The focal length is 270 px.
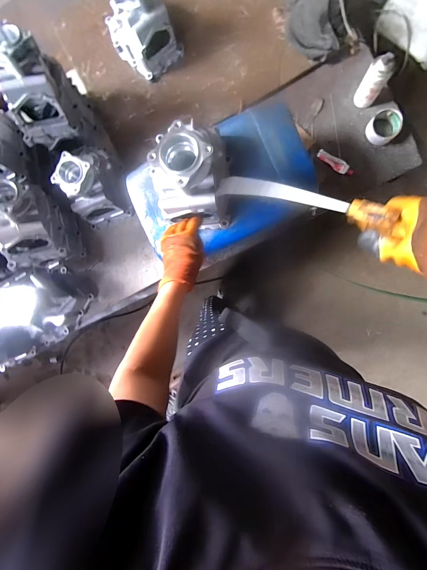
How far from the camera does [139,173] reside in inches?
27.91

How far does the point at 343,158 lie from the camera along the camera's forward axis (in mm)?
862

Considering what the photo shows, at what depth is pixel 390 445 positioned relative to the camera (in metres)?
0.19

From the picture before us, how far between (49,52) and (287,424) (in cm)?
132.9

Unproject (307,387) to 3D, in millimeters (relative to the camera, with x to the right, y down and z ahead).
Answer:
(78, 86, 222)

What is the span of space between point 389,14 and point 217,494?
4.614 feet

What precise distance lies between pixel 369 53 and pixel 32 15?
1151 mm

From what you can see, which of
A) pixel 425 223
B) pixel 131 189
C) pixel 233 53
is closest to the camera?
pixel 425 223

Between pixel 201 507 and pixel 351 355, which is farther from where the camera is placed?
pixel 351 355

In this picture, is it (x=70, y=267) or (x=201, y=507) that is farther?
(x=70, y=267)

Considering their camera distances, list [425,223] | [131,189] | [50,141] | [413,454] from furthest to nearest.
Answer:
[50,141] > [131,189] > [425,223] > [413,454]

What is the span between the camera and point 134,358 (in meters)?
0.38

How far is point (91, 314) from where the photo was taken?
3.076 feet

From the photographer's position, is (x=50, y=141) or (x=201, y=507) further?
(x=50, y=141)

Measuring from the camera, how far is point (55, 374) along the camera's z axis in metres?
1.37

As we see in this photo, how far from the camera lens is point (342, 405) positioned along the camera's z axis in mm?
214

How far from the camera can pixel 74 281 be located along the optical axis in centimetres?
90.7

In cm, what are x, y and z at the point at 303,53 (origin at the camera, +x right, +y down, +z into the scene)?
(28.1, -71.7, 82.6)

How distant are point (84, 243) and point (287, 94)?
0.83 metres

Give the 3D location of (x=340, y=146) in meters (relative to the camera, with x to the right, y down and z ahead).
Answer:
(0.406, -0.443, 0.850)

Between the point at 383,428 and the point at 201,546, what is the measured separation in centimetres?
15.4

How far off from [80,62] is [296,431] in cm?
124.4

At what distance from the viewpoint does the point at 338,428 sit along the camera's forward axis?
0.653ft
